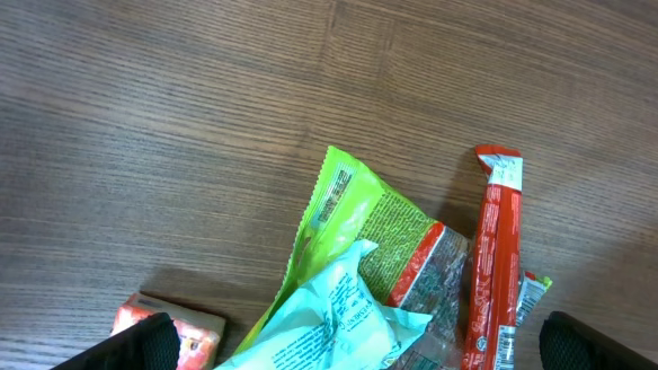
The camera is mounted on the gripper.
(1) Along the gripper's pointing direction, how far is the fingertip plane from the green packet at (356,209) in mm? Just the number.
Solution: 117
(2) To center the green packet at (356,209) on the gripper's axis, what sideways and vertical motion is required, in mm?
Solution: left: 2; down: 23
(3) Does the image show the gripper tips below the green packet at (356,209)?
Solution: yes
